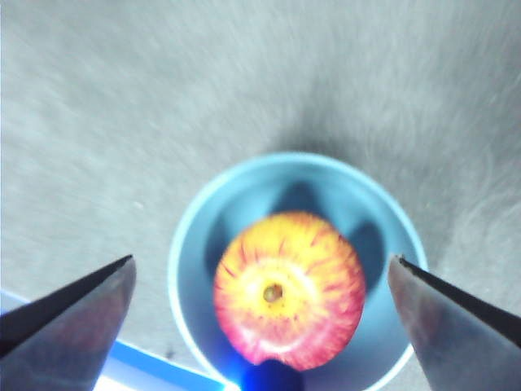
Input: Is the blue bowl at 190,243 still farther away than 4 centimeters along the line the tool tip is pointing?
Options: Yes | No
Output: Yes
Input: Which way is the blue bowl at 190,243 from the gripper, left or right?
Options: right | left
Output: left
